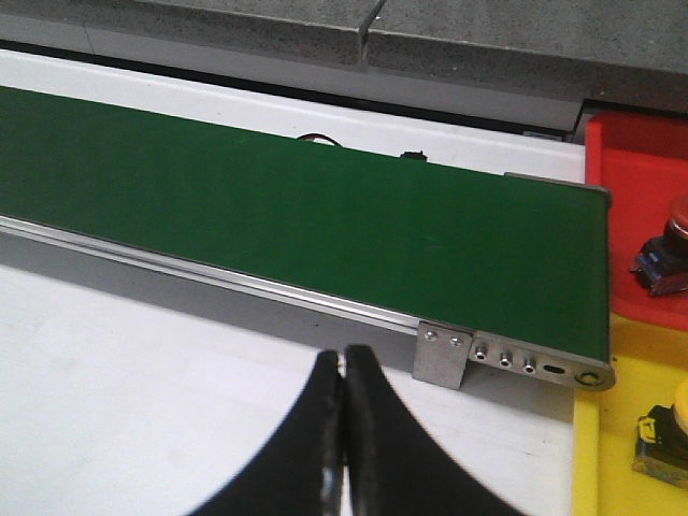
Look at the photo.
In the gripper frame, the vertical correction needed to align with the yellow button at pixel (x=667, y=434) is 13.3 cm down.
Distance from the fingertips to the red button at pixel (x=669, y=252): 35.8 cm.
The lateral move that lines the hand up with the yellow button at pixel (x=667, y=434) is 17.8 cm right.
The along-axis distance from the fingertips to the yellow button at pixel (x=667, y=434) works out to 14.6 cm.
